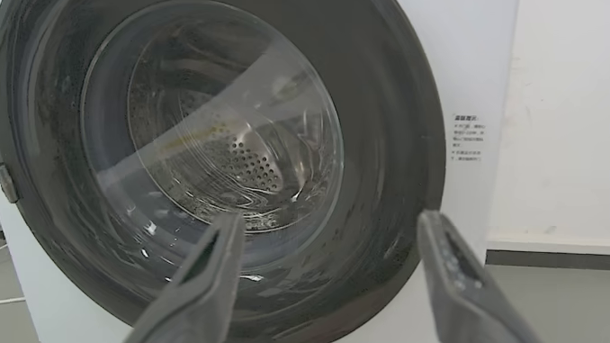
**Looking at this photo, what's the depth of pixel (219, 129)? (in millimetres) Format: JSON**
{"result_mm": 541}

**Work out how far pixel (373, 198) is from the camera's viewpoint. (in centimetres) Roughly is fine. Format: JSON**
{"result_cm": 45}

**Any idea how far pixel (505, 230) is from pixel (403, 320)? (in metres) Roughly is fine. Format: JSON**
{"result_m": 0.68}

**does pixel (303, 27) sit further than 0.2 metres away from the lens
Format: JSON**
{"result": true}

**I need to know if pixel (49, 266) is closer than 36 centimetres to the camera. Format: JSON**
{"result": false}

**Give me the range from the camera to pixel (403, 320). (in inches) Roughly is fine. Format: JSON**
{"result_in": 21}

